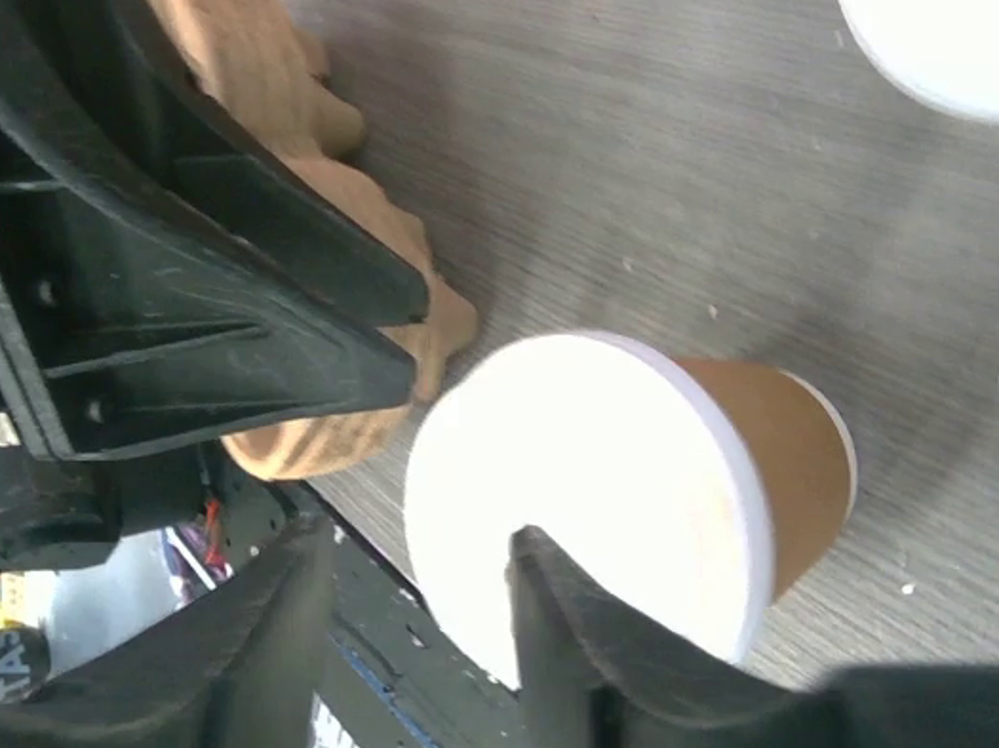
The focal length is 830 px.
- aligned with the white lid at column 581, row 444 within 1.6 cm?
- no
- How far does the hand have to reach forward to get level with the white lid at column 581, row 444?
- 2.6 cm
